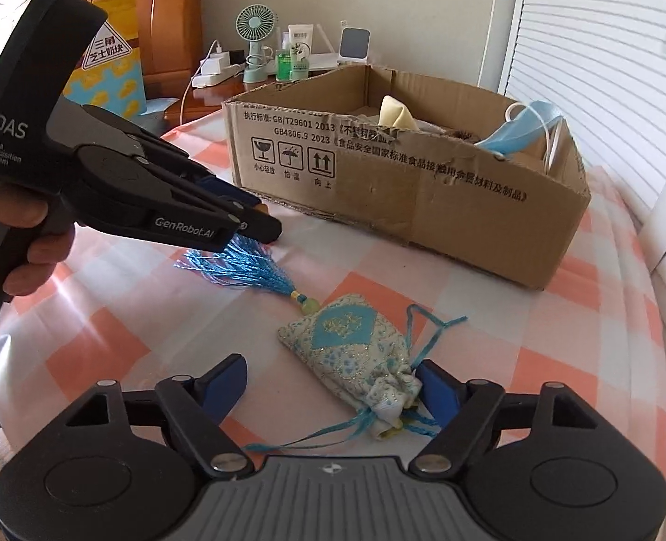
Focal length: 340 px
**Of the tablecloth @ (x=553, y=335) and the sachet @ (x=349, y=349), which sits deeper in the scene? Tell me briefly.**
Looks like the tablecloth.

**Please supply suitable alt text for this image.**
Two black grippers are positioned near a tasselled sachet on a checked table, with an open box behind it.

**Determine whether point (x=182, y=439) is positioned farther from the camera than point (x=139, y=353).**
no

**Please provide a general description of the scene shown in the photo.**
A small patterned sachet with a shiny blue tassel lies on a checked tablecloth, between the jaws of a gripper in the foreground. Another black gripper, held by a hand, reaches in from the left, and an open cardboard box containing a blue face mask stands behind the sachet. A small green fan and several other items are visible in the background.

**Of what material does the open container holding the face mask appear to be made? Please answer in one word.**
Cardboard

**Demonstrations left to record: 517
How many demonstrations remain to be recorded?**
There are 517 demonstrations left to record.

